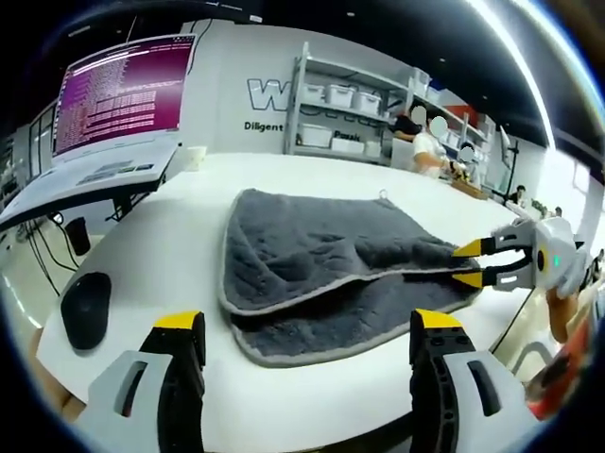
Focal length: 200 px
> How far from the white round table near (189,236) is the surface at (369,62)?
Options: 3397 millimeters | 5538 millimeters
3397 millimeters
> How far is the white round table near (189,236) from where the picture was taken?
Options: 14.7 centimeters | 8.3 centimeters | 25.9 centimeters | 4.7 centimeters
25.9 centimeters
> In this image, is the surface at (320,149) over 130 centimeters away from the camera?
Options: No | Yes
Yes
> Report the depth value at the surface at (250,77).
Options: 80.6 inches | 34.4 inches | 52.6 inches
80.6 inches
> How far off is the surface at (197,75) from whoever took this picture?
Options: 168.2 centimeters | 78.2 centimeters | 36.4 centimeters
168.2 centimeters
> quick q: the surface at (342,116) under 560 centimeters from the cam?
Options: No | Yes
Yes
